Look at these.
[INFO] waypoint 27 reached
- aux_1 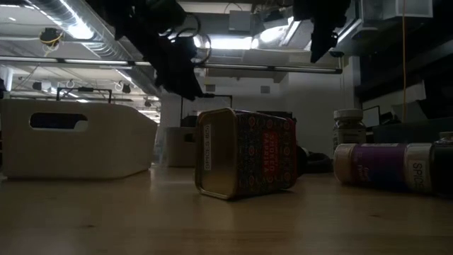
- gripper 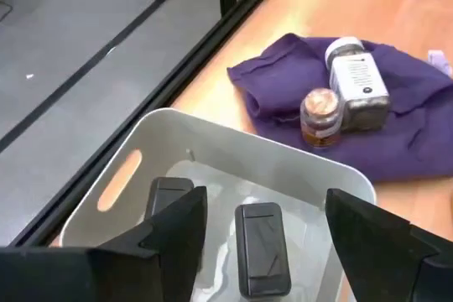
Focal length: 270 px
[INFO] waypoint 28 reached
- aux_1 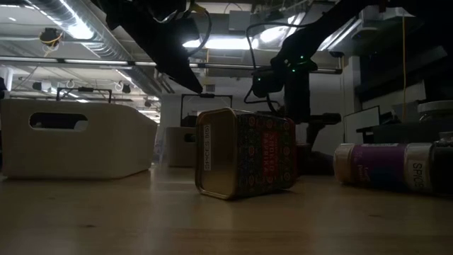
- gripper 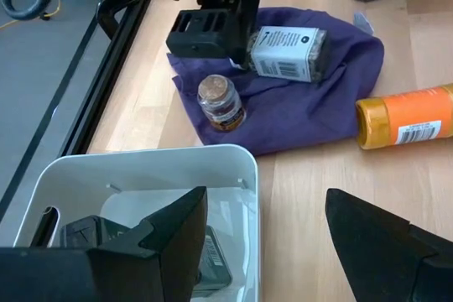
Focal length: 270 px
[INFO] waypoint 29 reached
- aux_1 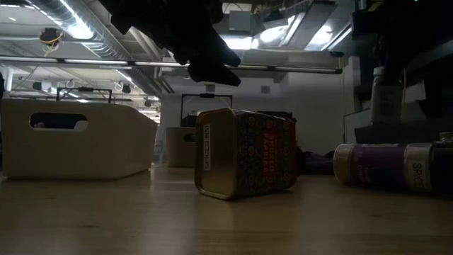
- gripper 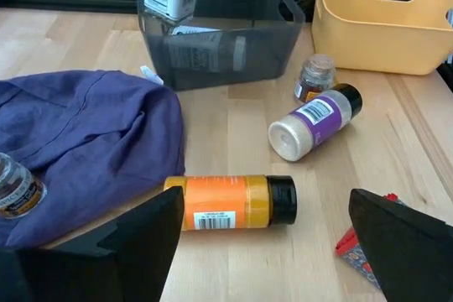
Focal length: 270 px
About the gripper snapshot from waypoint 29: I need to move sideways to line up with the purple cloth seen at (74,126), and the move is 7.4 inches left.
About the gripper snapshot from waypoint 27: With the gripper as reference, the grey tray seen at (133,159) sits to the left.
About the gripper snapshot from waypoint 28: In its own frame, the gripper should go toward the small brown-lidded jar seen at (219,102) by 1.1 inches left and 0.5 inches up.
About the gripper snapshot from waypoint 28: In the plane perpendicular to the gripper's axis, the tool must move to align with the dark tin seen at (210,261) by 1.2 inches left and 4.1 inches down.
